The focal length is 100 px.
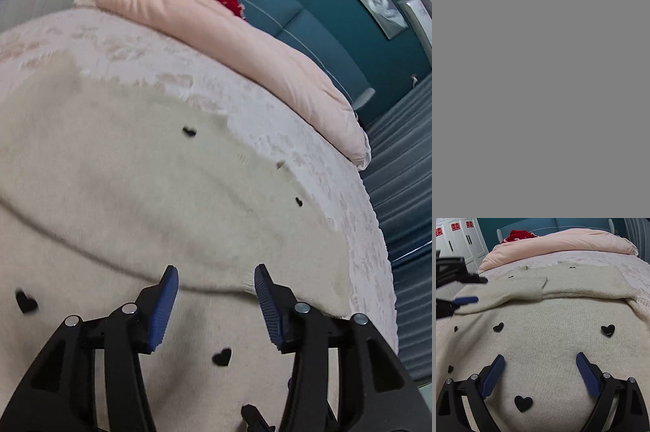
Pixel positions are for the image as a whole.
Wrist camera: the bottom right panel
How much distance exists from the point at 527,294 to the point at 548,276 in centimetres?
10.7

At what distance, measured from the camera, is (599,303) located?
0.148 metres

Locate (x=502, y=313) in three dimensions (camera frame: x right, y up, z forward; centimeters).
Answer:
(-7.6, 2.1, 18.1)

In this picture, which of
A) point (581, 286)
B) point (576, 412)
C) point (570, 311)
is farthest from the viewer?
point (581, 286)

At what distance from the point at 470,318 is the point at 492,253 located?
0.938 metres

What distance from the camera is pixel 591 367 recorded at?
7.7 cm

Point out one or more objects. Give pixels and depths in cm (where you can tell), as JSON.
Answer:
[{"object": "bed", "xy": [647, 272]}, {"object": "cream sweater", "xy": [548, 343], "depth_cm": 11.8}, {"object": "pink duvet", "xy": [564, 242], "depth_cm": 62.0}]

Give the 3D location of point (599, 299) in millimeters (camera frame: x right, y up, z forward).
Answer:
(99, 44, 154)

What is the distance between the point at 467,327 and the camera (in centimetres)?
18.3

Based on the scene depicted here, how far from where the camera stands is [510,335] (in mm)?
140

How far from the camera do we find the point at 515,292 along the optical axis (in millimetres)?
190

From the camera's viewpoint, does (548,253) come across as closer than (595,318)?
No

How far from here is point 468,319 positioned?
8.12 inches

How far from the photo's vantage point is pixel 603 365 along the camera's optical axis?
0.084 meters

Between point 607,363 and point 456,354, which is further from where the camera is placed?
point 456,354

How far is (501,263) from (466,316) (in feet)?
2.387

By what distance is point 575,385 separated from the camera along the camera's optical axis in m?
0.079

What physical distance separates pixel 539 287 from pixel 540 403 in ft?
0.642
